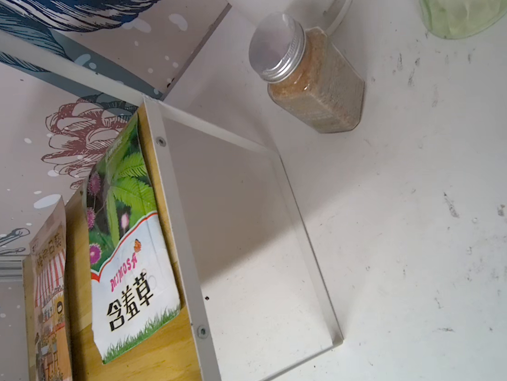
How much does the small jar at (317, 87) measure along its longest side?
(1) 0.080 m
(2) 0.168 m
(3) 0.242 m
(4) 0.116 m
(4) 0.116 m
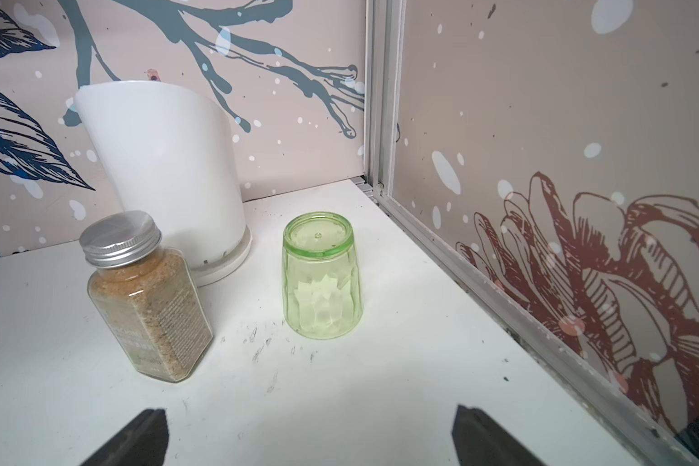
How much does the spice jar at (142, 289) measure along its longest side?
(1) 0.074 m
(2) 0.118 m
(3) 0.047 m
(2) 0.118 m
